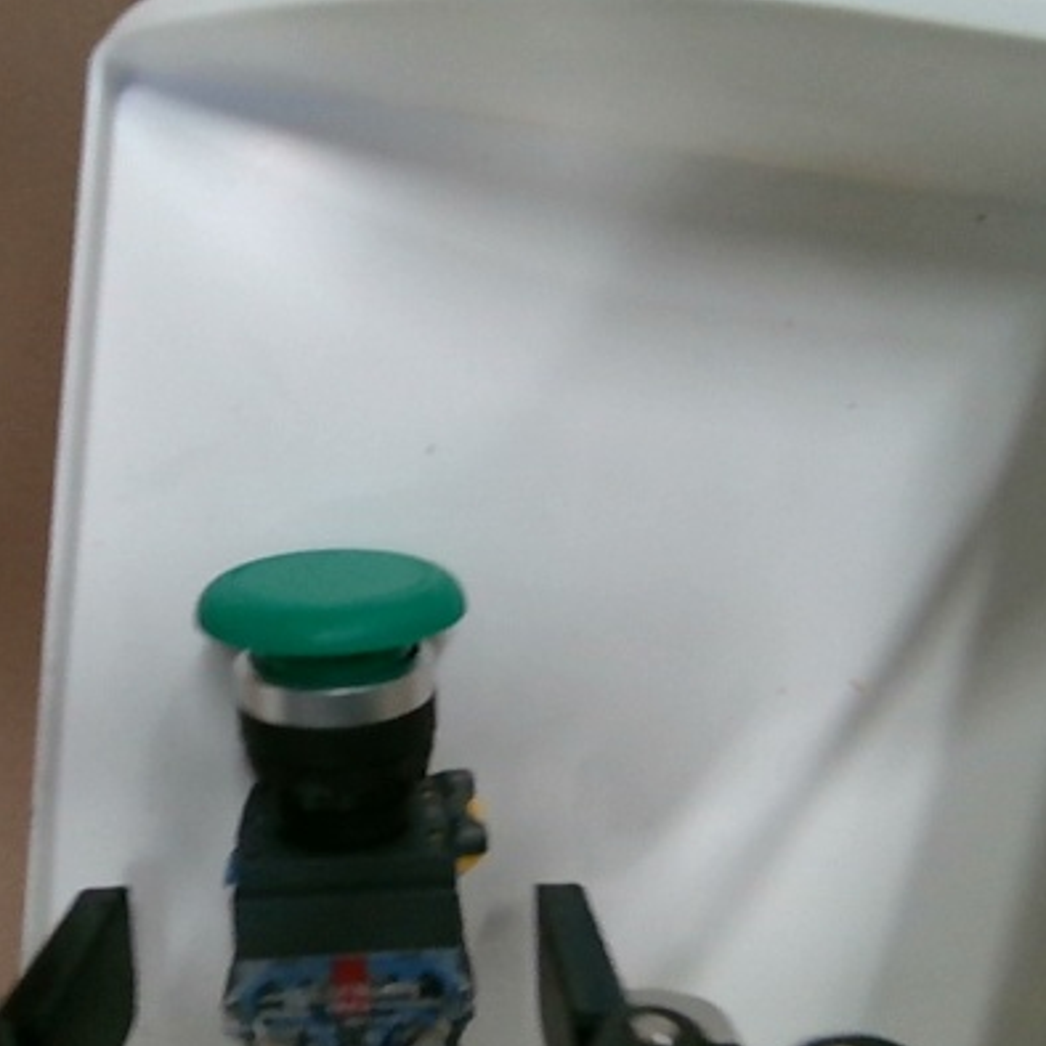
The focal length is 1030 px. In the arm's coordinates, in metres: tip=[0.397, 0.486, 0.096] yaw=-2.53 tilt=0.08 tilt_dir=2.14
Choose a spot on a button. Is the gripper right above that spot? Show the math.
Button: at (330, 826)
Where the gripper would land: (331, 927)
Offset right in the image ≈ 0.001 m
Offset up in the image ≈ 0.022 m
Image right, in the arm's axes = (cos(yaw), sin(yaw)) = (cos(-2.53), sin(-2.53)) = (-0.819, -0.574)
Image up, in the arm's axes = (-sin(yaw), cos(yaw)) = (0.574, -0.819)
Move = offset right · image right + offset up · image up = 0.001 · (-0.819, -0.574) + 0.022 · (0.574, -0.819) = (0.012, -0.019) m
Goal = tip + move = (0.397, 0.486) + (0.012, -0.019) = (0.409, 0.467) m
Length of the move = √(0.012² + (-0.019)²) = 0.022 m
Lined up (within 0.02 m)? 0.022 ≥ 0.02, so no
